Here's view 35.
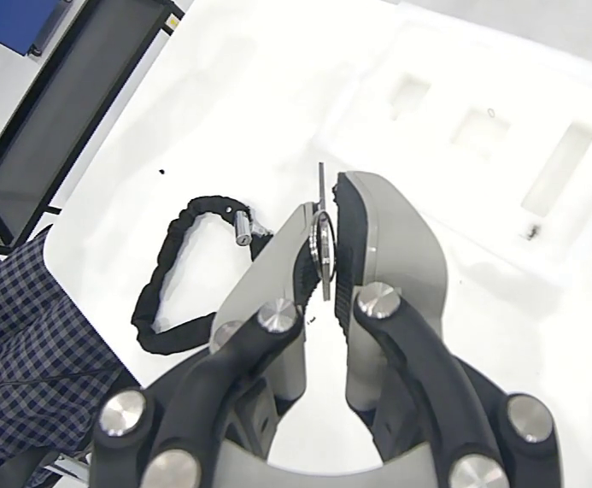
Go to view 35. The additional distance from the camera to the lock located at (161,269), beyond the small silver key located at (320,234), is 453 mm.
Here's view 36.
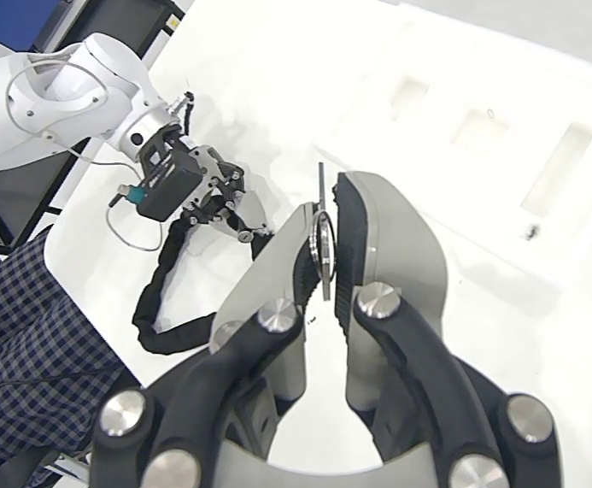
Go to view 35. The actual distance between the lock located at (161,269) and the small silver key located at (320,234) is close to 491 mm.
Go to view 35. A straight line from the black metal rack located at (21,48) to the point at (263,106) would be 1939 mm long.
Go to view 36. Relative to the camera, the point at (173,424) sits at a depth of 72 mm.
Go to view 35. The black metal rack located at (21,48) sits 1890 mm from the camera.
